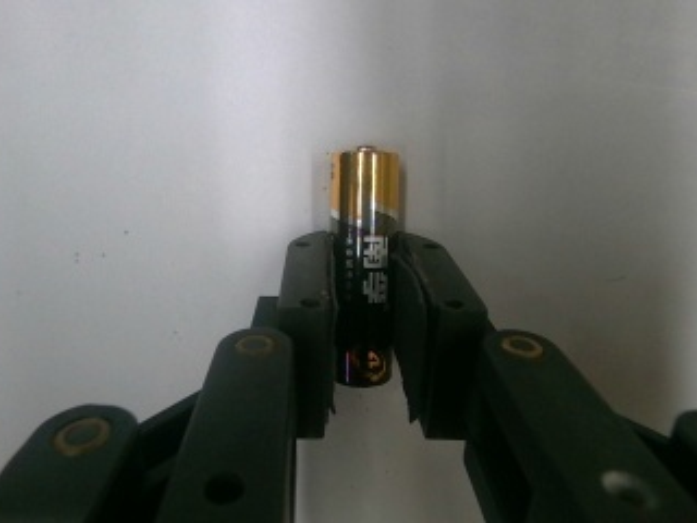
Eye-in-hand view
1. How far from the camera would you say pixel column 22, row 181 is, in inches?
~4.0 in
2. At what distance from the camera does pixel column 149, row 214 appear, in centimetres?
~10.5 cm
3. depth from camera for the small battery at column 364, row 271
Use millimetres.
~87 mm
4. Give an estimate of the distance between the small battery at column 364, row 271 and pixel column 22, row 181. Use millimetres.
~81 mm
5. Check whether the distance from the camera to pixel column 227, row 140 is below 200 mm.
yes
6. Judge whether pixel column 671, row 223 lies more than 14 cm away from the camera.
no
